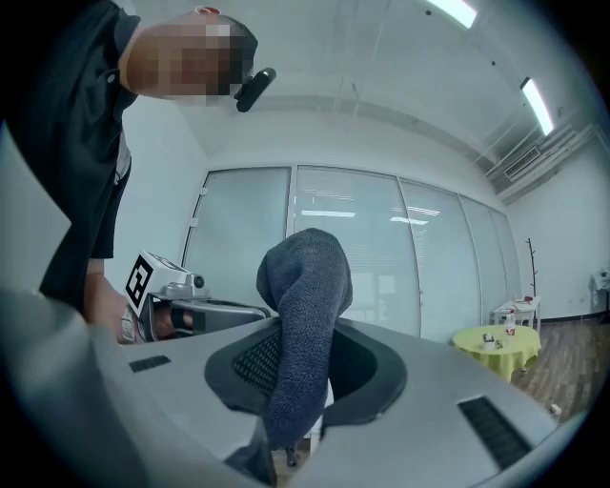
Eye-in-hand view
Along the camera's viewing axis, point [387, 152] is 1.41 meters out.
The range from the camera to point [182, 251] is 1.01 meters.
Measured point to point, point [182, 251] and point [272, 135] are 1.53 meters apart.
